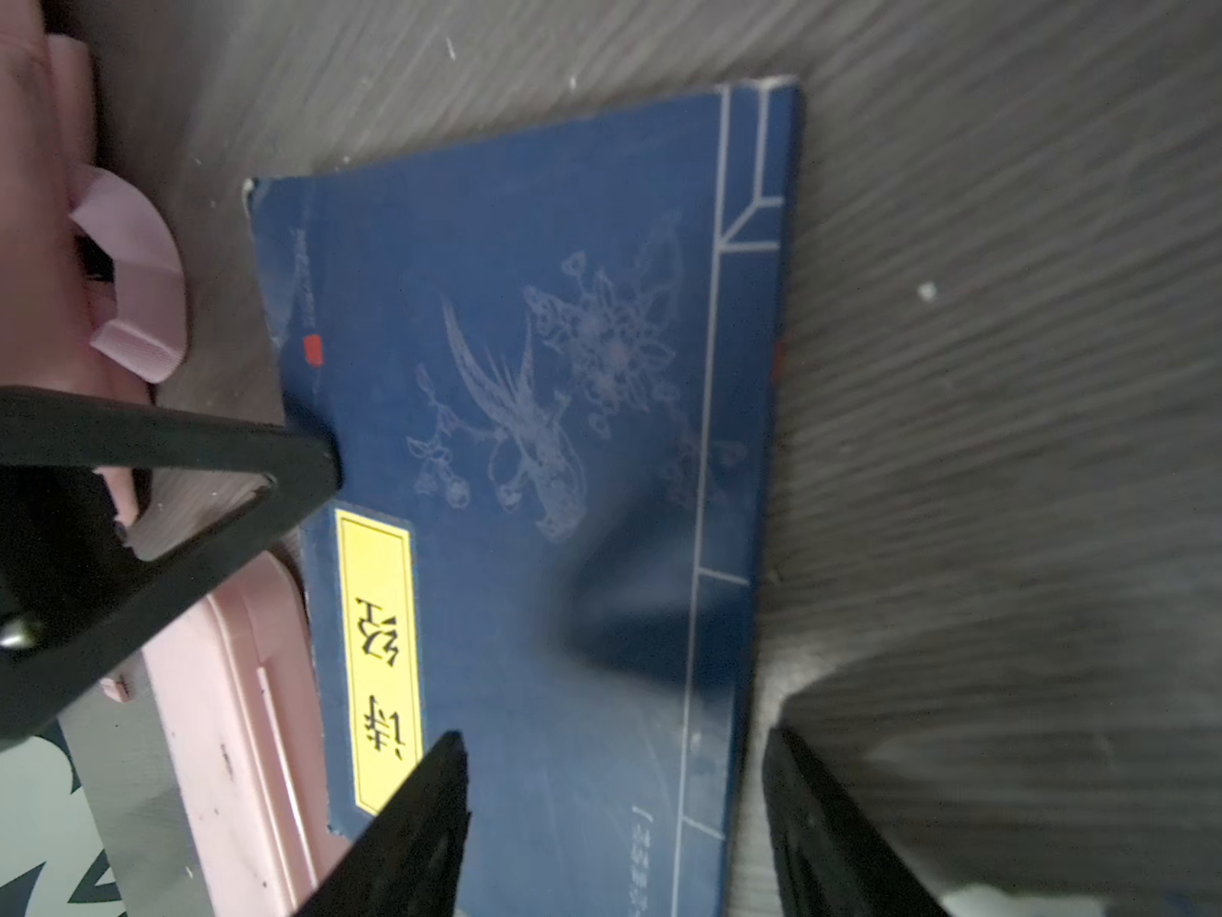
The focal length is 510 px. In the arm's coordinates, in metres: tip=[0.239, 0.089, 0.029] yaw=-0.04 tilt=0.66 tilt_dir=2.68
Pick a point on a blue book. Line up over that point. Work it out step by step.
Blue book: pixel (522, 294)
Where the gripper would land: (642, 725)
Error right in the picture: about -0.026 m
Error up in the picture: about 0.077 m
Picture right, in the arm's axes = (cos(yaw), sin(yaw)) = (cos(-0.04), sin(-0.04)) = (0.999, -0.040)
Picture up, in the arm's axes = (-sin(yaw), cos(yaw)) = (0.040, 0.999)
Move = error right * picture right + error up * picture up = -0.026 * (0.999, -0.040) + 0.077 * (0.040, 0.999) = (-0.023, 0.078) m
New position = tip + move = (0.239, 0.089) + (-0.023, 0.078) = (0.216, 0.167) m
Length of the move = sqrt((-0.023)^2 + 0.078^2) = 0.081 m
Lined up to begin with (within 0.02 m)? 0.081 >= 0.02, so no
